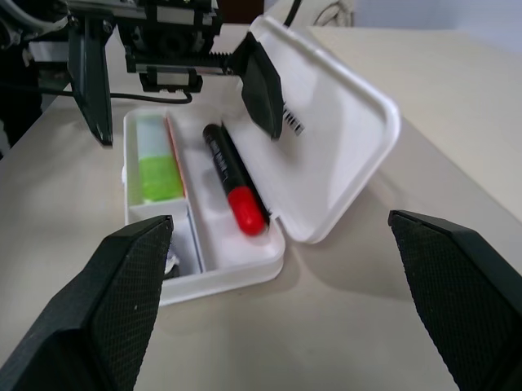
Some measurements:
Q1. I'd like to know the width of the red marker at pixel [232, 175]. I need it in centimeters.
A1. 2.0 cm

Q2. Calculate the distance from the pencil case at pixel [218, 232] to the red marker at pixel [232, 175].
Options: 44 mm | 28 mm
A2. 44 mm

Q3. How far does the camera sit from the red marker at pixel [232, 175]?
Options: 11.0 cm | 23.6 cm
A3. 23.6 cm

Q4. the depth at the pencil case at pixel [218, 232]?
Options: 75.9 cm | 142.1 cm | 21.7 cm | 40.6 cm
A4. 21.7 cm

